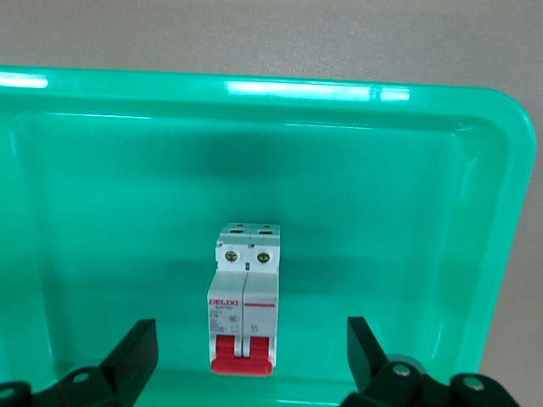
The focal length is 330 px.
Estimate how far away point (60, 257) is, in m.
0.233
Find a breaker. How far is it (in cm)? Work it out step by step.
Location: (244, 298)
Edge pixels: (208, 298), (277, 300)
Apparent span = √((277 - 208)² + (300 - 298)²) = 69 px
Physical span ≈ 3.5 cm
Depth = focal length × physical span / apparent span = 330 × 3.5 / 69 = 16.7 cm
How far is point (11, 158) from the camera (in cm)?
20.8
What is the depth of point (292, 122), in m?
0.201
